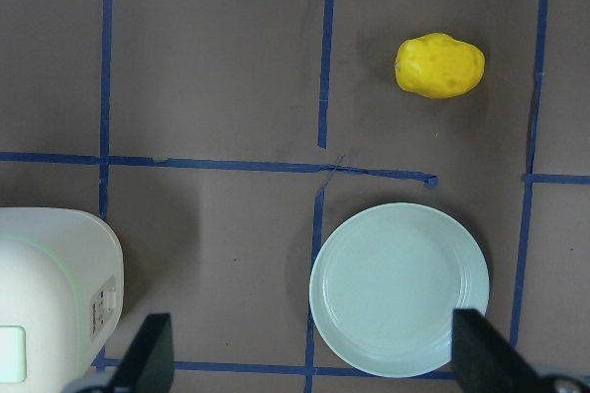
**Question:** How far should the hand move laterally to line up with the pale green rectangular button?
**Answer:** left: 213 millimeters

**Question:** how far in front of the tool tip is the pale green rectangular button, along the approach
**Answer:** approximately 175 millimeters

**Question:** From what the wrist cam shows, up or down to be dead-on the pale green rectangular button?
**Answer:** down

